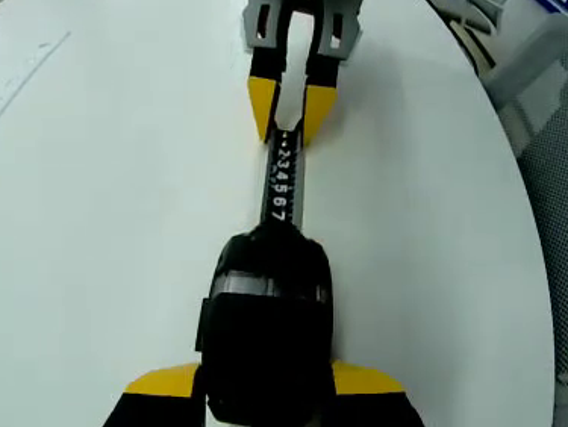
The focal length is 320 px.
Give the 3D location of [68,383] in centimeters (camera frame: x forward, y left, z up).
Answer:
(14.6, 13.4, -10.7)

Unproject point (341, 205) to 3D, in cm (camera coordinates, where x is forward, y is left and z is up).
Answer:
(22.4, -4.1, 0.6)

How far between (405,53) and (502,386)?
36.6 cm

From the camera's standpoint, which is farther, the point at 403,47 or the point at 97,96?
the point at 403,47

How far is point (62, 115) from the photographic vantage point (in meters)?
0.258

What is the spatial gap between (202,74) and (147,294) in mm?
217

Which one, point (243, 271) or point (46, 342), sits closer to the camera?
point (243, 271)

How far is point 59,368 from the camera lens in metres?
0.149

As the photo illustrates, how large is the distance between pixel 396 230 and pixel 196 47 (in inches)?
11.21

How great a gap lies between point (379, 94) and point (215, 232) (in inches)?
8.20

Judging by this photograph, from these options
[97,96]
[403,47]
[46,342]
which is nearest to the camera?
[46,342]

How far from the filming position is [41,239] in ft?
0.630

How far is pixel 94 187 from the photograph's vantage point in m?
0.218

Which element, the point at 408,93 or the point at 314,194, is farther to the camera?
the point at 408,93

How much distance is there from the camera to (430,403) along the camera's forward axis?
160 millimetres

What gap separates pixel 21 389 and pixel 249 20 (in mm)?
307

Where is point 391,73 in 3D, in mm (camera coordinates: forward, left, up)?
(314, -119, 153)

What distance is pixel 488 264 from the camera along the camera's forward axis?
0.209m

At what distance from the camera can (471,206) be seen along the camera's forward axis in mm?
234

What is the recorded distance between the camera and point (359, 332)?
0.595ft

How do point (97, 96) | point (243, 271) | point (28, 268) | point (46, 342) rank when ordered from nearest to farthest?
point (243, 271), point (46, 342), point (28, 268), point (97, 96)

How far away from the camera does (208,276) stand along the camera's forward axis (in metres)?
0.192

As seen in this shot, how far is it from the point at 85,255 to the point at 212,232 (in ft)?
0.306
